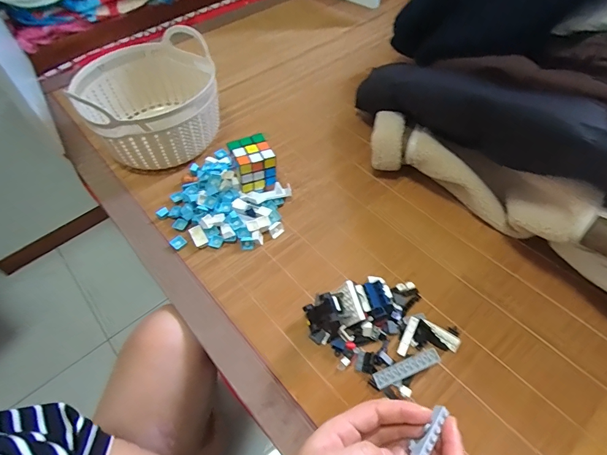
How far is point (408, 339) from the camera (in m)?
0.44
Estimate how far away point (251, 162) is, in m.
0.56
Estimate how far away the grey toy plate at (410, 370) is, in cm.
42.4
